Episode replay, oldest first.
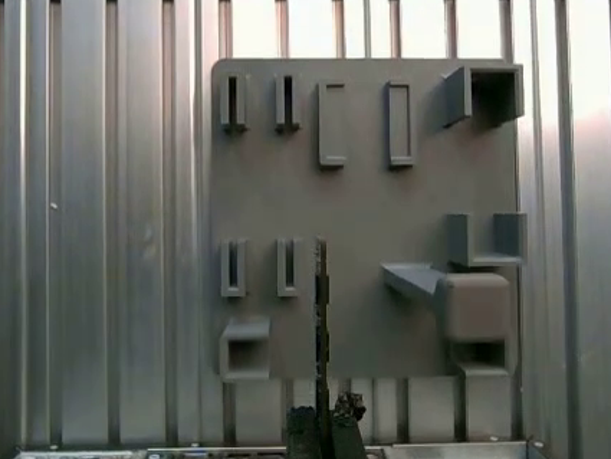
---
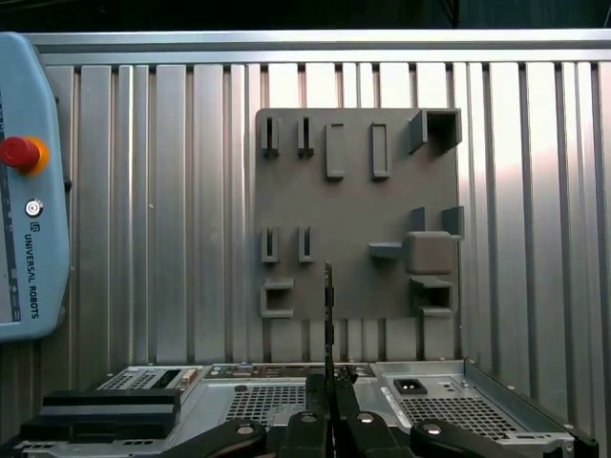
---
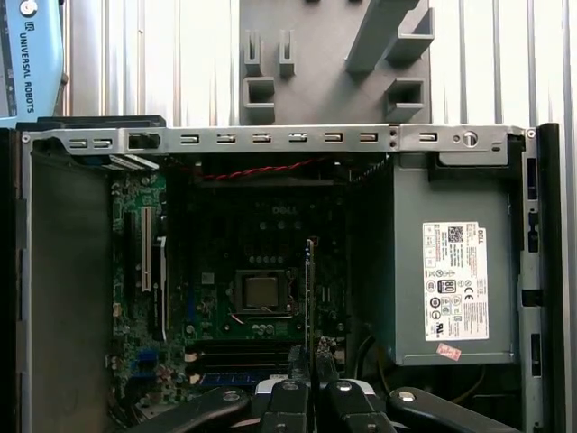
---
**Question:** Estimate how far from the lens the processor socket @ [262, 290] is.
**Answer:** 36.9 cm.

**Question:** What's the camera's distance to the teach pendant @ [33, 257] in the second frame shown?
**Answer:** 34.9 cm.

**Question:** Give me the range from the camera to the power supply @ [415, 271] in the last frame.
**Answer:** 23.5 cm.

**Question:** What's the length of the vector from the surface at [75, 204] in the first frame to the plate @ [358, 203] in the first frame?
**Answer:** 19.3 cm.

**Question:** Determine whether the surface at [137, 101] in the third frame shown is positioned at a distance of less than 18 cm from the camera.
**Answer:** Nope.

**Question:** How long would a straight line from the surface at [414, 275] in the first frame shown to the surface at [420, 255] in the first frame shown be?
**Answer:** 5.2 cm.

